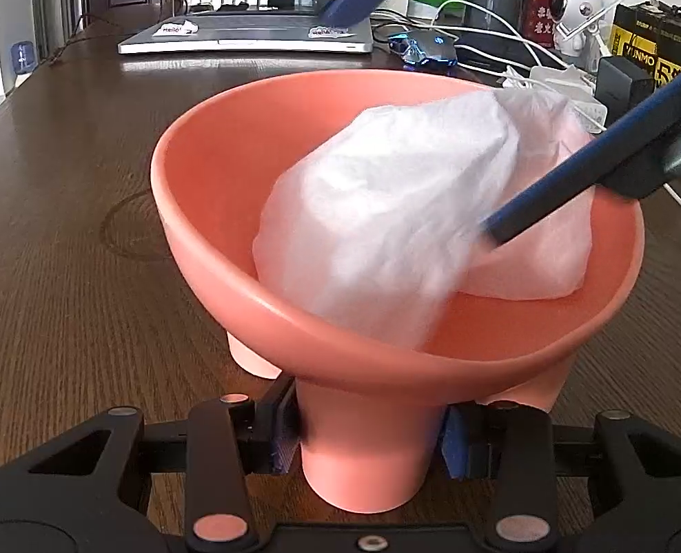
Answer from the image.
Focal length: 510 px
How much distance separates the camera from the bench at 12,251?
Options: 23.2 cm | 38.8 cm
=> 23.2 cm
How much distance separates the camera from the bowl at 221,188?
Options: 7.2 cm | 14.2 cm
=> 14.2 cm
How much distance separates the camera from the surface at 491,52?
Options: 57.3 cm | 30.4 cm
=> 57.3 cm
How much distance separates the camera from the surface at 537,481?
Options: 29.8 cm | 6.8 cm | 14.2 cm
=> 6.8 cm
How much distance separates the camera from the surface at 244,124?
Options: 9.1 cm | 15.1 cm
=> 15.1 cm
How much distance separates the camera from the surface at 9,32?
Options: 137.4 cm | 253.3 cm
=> 253.3 cm
